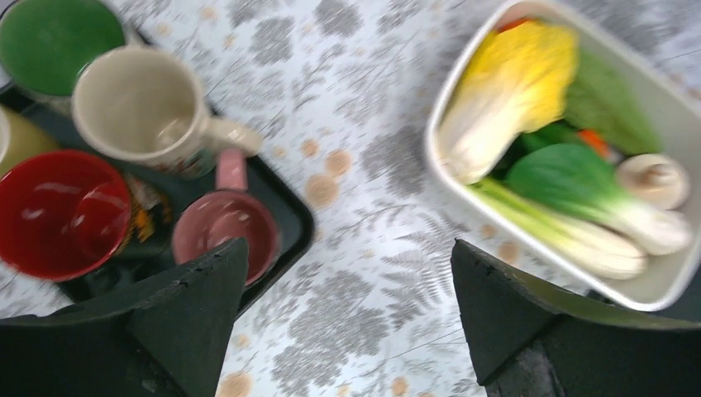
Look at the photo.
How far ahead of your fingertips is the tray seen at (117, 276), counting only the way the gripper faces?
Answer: ~92 mm
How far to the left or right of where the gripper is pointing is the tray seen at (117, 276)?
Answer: 239 mm left
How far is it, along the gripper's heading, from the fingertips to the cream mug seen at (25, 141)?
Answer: ~155 mm
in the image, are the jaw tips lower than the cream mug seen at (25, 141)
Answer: yes
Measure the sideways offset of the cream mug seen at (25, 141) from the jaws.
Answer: 282 mm left
